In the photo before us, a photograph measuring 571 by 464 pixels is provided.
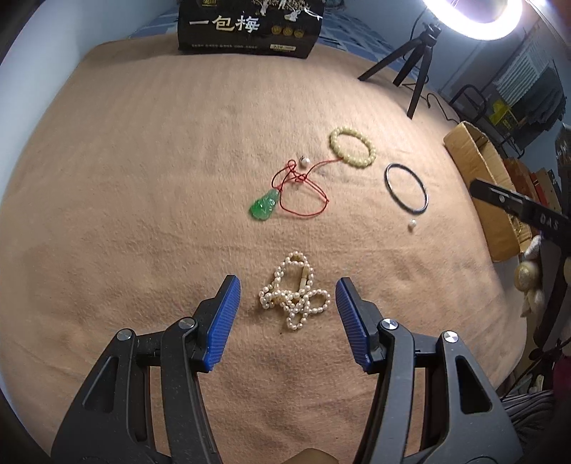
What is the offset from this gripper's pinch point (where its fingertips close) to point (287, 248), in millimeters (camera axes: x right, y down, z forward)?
(1, -17, 37)

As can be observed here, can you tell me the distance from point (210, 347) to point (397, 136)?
1.094ft

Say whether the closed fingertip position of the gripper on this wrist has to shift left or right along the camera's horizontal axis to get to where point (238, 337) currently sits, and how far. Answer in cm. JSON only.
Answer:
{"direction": "left", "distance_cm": 3.3}

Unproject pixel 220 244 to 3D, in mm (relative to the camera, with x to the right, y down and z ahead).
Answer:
(-48, 14, 156)

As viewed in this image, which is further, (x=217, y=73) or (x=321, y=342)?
(x=217, y=73)

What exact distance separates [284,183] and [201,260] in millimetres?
95

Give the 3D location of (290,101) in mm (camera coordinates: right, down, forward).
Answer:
(6, -153, 243)

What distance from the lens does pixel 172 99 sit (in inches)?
7.93

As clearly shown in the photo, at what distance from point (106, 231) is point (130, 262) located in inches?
1.41

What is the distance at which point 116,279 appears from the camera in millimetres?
123

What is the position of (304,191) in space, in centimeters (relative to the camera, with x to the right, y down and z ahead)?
(1.6, -2.9, 19.2)

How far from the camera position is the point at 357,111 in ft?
0.897

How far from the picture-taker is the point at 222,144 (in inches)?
7.54

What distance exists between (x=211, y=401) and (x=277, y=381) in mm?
51

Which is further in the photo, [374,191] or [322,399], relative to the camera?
[374,191]

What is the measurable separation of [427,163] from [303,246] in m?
0.247

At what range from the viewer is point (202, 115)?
0.660 feet

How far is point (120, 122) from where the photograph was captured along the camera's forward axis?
172mm

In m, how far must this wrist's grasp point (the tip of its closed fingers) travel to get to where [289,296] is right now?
0.027

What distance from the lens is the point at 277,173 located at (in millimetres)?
192

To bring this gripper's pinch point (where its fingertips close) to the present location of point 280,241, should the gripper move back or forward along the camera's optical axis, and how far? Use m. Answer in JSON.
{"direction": "forward", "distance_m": 0.038}

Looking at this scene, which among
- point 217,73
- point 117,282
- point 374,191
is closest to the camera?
point 117,282

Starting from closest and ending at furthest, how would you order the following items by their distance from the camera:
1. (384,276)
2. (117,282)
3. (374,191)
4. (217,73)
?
(117,282) < (384,276) < (374,191) < (217,73)

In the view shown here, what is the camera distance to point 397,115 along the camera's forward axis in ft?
1.014

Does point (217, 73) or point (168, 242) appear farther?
point (217, 73)

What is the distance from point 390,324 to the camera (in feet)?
0.239

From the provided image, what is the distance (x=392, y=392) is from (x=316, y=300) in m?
0.115
